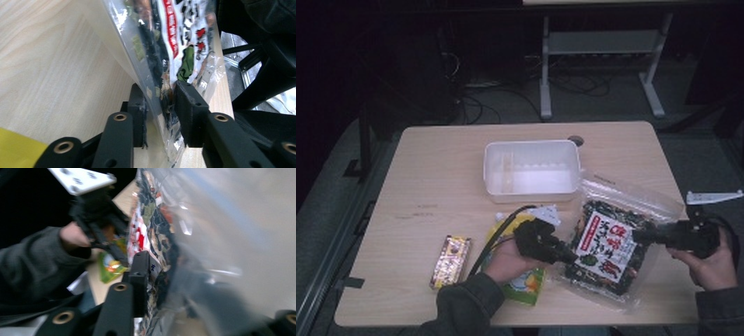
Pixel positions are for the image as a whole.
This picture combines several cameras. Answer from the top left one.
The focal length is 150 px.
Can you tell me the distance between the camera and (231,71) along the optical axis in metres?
1.328

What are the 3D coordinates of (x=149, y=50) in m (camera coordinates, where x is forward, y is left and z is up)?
(0.086, -0.001, 0.019)

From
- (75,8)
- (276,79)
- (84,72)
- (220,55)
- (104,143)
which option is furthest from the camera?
(276,79)

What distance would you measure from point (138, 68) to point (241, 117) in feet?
1.155

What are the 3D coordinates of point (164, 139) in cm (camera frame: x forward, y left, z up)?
(12.5, -1.4, -4.6)

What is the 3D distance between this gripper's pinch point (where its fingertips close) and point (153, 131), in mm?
51

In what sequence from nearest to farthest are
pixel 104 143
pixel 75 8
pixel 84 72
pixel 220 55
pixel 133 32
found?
pixel 104 143
pixel 133 32
pixel 84 72
pixel 75 8
pixel 220 55

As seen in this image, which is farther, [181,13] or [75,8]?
[75,8]

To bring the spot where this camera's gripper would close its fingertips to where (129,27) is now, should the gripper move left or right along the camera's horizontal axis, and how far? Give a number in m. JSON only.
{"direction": "left", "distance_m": 0.019}

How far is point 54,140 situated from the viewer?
4.69 inches

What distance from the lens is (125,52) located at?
7.7 centimetres

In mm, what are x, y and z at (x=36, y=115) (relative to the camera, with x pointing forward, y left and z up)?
(124, 92, -26)

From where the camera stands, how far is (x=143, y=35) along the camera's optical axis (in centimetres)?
8.1

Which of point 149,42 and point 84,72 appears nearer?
point 149,42

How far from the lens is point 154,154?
0.137m

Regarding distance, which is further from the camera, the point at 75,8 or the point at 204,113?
the point at 75,8

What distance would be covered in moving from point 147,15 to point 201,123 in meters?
0.061

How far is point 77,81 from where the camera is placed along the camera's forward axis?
0.150 m

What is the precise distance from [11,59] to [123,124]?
0.145 m

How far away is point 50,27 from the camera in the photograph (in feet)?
0.567

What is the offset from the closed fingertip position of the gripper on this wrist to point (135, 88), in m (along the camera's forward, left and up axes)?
(-0.017, 0.018, 0.005)

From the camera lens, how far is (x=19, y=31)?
6.21 inches

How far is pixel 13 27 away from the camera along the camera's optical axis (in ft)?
0.517

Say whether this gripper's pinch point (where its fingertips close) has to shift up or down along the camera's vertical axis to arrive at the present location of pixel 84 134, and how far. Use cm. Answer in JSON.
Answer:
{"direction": "down", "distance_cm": 3.6}

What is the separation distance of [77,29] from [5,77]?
0.091 metres

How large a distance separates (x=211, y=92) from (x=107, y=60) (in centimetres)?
13.9

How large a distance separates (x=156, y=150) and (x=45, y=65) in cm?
13.4
